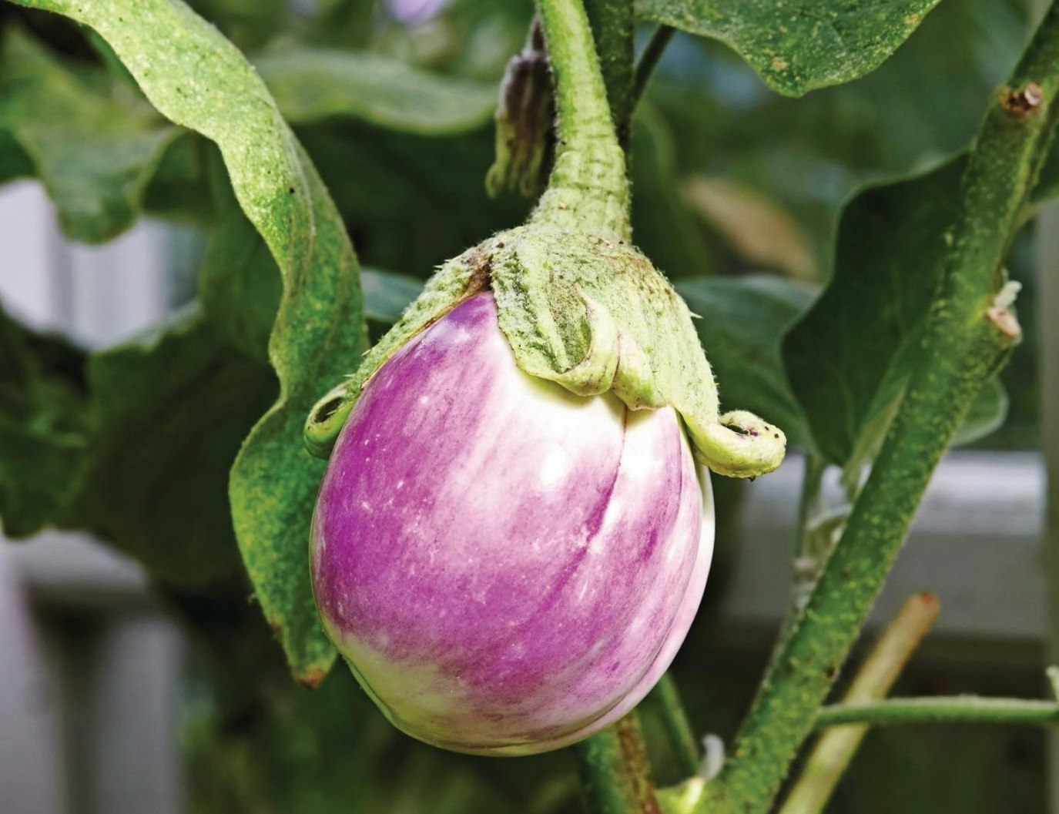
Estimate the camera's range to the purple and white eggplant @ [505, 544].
Around 374 millimeters.
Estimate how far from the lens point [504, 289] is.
Around 398 millimeters.
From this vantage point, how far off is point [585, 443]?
Around 382 millimeters.
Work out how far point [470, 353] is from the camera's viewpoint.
Around 390 millimeters.
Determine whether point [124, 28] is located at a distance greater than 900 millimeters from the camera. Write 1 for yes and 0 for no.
0
